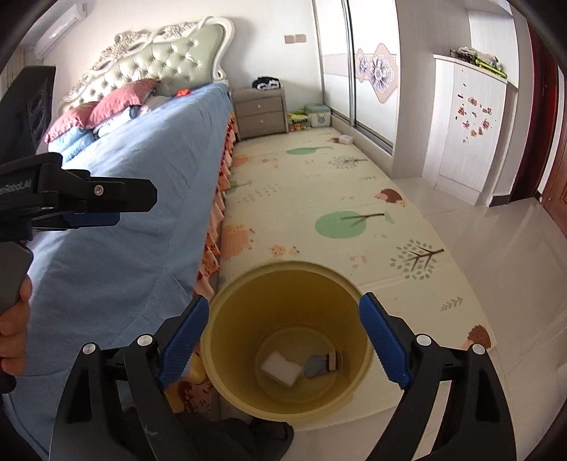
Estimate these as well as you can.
Guess how far the surface at column 300, row 265 is from the lens. [millimetres] Leave out the unit. Answer: 406
I need to know which is nearer the camera, the round yellow plastic bin at column 227, row 358 or the white foam block at column 282, row 367. Answer: round yellow plastic bin
Depth of the surface at column 289, row 94 from the viewer (millimetres)? Leave out the unit. Answer: 1739
Tell me the distance from the camera to the surface at column 274, row 200. [millimetres] Leave out the unit. Answer: 1000
Which object has the greater depth, the surface at column 199, row 71 or the surface at column 218, row 356? Answer: surface at column 199, row 71
